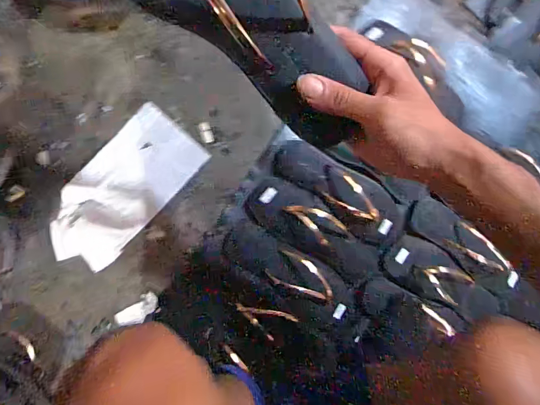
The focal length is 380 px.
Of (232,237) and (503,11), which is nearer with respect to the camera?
(232,237)

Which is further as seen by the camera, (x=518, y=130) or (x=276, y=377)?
(x=518, y=130)

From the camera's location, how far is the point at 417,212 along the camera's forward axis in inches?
25.67

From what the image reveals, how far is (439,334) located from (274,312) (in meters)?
0.28

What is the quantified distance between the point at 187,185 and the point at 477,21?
1.977 feet

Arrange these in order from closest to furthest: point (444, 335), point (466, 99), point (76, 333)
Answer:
point (76, 333) < point (444, 335) < point (466, 99)

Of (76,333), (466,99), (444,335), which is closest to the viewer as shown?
(76,333)

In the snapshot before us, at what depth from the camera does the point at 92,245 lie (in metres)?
0.58

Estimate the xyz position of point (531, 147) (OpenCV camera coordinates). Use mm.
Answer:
(514, -109, 756)

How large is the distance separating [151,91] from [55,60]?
134 mm

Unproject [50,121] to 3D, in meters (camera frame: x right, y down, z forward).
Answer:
(-0.312, -0.115, 0.545)

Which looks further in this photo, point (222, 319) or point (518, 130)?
point (518, 130)

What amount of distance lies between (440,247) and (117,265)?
52.8 cm

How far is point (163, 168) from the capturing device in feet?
1.96

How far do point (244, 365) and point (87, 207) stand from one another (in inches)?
13.29

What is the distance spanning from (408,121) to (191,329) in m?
0.48

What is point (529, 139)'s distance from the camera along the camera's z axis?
0.75 metres

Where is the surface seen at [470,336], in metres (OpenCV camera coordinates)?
(0.325, 0.217, 0.623)

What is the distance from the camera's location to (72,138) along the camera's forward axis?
56.6cm

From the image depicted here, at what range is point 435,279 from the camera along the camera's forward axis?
64.5cm

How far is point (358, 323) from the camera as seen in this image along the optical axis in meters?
0.65

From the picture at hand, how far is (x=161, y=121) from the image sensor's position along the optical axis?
0.59 m

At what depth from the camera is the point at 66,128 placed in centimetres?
55.9
